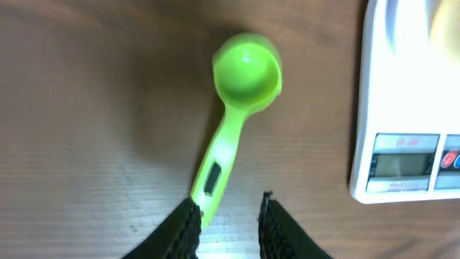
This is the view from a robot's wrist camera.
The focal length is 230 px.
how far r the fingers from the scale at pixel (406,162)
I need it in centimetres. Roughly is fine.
It's 18 centimetres.
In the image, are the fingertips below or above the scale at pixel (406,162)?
In the image, the fingertips are below the scale at pixel (406,162).
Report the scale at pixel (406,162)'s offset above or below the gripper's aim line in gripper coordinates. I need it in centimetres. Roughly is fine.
It's 4 centimetres down.
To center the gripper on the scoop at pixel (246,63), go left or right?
I'd say right.
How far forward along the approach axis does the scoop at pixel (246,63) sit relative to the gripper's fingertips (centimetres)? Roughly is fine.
10 centimetres.
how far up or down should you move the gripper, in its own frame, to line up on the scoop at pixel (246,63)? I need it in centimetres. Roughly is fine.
The gripper should go 4 centimetres up.
